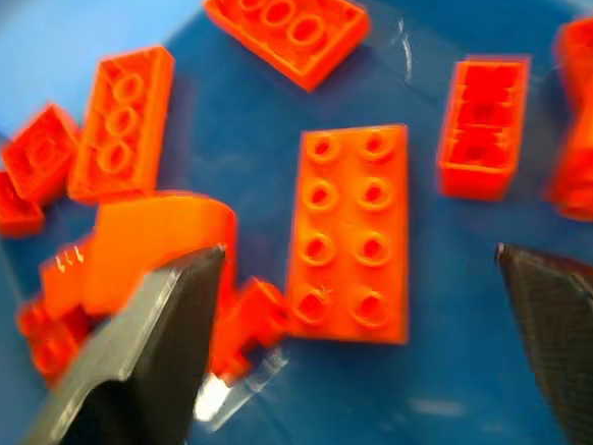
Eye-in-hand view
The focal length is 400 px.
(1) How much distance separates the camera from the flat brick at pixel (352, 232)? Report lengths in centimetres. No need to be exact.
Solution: Roughly 11 centimetres.
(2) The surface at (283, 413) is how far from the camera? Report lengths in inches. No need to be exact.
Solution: Roughly 5 inches.
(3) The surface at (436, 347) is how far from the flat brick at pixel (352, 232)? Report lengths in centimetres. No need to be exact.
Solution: Roughly 4 centimetres.
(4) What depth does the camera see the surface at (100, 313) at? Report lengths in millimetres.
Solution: Roughly 111 millimetres.
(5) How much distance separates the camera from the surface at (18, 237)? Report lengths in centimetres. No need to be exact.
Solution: Roughly 17 centimetres.
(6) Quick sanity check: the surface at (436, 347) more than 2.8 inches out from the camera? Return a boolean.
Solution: True
